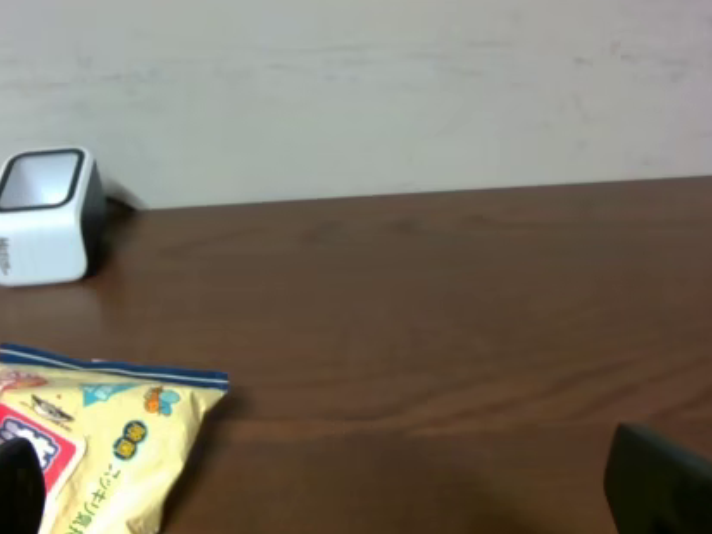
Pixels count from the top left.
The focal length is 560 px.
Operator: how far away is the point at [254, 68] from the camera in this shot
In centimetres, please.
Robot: 53.7 cm from the camera.
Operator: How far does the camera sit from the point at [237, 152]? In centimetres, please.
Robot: 57.7 cm from the camera.
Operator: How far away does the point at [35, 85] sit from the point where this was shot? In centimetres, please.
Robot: I'd say 52.6 cm.
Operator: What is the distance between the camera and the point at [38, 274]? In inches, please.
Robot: Close to 17.9 in.
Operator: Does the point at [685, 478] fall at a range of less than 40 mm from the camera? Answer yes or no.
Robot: No.
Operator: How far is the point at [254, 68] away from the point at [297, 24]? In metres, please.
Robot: About 0.057 m apart.
